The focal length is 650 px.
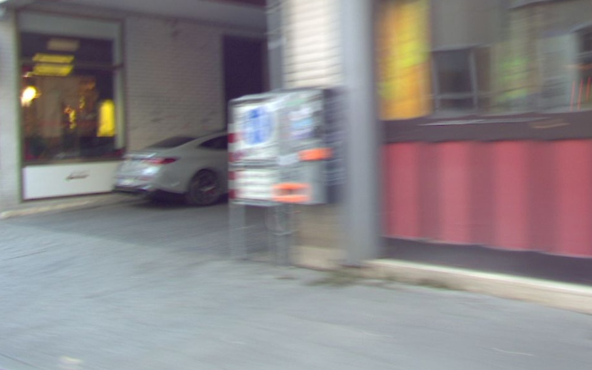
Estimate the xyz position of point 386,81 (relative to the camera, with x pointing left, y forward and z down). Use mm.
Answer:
(-815, 5759, -901)

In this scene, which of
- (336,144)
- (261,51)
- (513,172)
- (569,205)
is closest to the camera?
(569,205)

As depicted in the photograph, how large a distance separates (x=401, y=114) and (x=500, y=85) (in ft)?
3.73

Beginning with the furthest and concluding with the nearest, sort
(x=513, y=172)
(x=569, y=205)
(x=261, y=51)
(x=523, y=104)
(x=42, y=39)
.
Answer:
1. (x=261, y=51)
2. (x=42, y=39)
3. (x=523, y=104)
4. (x=513, y=172)
5. (x=569, y=205)

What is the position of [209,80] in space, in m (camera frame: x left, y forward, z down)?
(1.95, 15.52, -2.37)

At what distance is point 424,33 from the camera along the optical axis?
530 cm

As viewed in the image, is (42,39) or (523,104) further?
(42,39)

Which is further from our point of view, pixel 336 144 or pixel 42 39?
pixel 42 39

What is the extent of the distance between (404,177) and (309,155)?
0.86 metres

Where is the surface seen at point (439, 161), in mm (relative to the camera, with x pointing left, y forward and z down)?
(-1219, 5410, -187)

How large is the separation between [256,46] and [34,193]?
6638 mm

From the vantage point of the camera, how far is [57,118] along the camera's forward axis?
16198mm

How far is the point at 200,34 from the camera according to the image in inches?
603

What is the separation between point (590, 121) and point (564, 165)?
0.37m

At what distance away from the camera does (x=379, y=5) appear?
5767 mm

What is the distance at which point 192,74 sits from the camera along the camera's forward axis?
15219 mm

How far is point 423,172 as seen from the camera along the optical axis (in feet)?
18.1

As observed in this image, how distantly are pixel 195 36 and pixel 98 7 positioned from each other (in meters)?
2.28

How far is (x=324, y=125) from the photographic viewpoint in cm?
584

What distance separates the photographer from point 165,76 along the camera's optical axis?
582 inches

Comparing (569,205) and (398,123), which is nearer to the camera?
(569,205)

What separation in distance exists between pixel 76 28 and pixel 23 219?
380 cm

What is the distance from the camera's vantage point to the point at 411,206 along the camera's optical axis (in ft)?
18.6
